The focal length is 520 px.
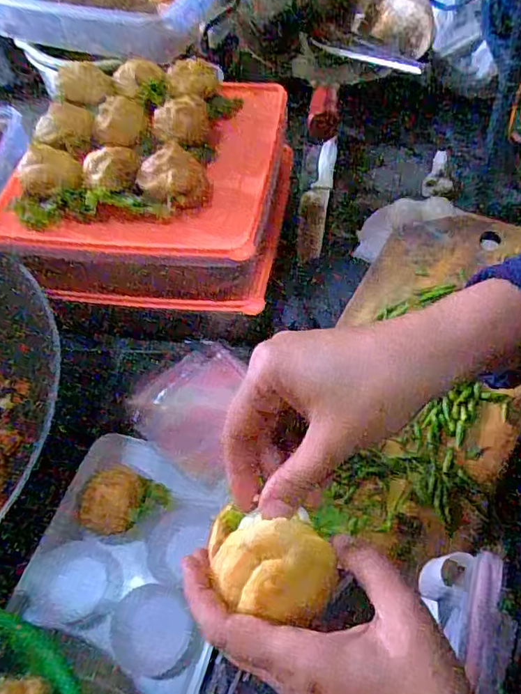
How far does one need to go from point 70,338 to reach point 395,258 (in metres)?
0.362

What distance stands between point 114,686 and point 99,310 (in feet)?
1.226

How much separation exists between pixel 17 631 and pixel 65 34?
2.705ft

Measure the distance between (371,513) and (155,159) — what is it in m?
0.390

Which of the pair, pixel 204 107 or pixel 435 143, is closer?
pixel 204 107

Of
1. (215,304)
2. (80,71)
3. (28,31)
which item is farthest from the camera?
(28,31)

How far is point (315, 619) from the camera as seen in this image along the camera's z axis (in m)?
0.234

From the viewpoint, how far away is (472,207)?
697 mm

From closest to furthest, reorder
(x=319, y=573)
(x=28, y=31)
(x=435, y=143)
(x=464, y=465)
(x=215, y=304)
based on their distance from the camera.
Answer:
(x=319, y=573) < (x=464, y=465) < (x=215, y=304) < (x=435, y=143) < (x=28, y=31)

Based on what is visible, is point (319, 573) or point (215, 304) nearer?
point (319, 573)

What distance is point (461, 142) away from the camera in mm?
707

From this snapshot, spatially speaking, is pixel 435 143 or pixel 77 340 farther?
pixel 435 143

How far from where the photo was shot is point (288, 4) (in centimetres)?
82.4

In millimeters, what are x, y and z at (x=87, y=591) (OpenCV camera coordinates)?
(-157, 223, 476)

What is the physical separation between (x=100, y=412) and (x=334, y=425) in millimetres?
400

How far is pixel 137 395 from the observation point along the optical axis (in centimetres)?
58.4

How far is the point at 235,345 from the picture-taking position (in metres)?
0.632

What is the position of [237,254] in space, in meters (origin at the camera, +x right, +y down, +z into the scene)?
(-0.022, -0.090, 0.508)

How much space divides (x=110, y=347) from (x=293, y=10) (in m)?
0.617

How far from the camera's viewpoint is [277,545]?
244 millimetres

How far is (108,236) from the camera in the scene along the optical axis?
0.530m

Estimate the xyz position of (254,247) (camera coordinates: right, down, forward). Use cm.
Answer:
(-0.5, -9.8, 51.0)

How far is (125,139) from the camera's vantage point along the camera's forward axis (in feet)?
1.954
